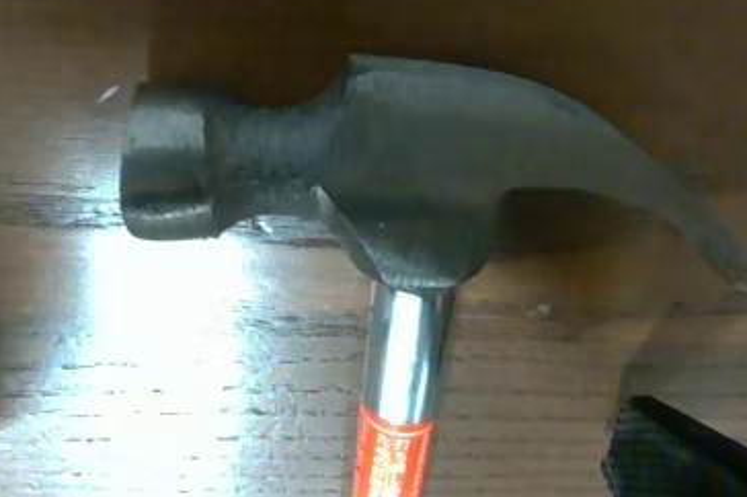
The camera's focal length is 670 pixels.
Need depth of the hammer from the camera. (Unit: cm) A rough figure will do. 7 cm
Tell me whether the hammer sits left of the fingers. Return a boolean. false
